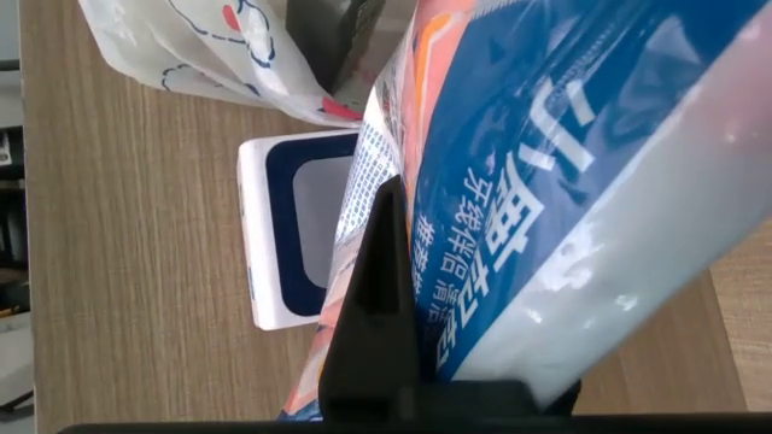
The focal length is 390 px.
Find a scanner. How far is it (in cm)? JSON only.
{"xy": [284, 229], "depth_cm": 18.7}
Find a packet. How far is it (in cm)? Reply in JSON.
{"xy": [567, 181], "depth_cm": 5.3}
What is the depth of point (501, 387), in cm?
6.1
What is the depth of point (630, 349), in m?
0.31
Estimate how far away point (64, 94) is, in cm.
21.6
